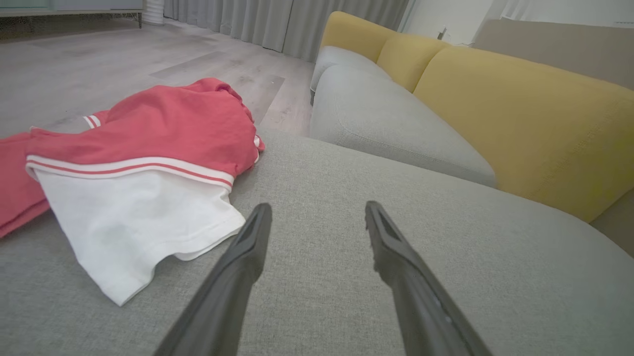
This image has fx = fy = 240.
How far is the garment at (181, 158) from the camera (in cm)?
20.8
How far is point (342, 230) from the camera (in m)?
0.262
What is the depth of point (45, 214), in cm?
18.9
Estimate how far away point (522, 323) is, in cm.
23.0
